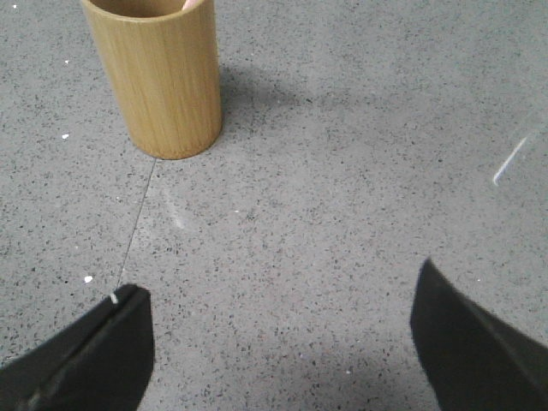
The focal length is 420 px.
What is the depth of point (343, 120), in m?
0.38
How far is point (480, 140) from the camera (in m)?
0.37
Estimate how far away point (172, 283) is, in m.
0.29
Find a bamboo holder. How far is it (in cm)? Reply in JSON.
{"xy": [157, 44], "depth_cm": 25.3}
